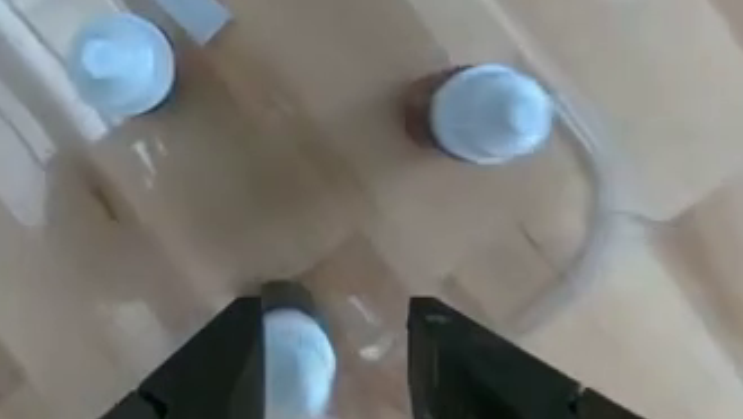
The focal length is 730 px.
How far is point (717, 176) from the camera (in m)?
0.168
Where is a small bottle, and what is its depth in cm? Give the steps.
Position in the image: (478, 107)
Endpoints: (479, 66), (479, 163)
Size in the image = 163 − 66 = 97 px
True size ≈ 1.7 cm
Distance = focal length × true size ÷ size in the image = 730 × 1.7 ÷ 97 = 12.8 cm
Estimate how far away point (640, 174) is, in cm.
16.7
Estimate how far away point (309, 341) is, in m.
0.132
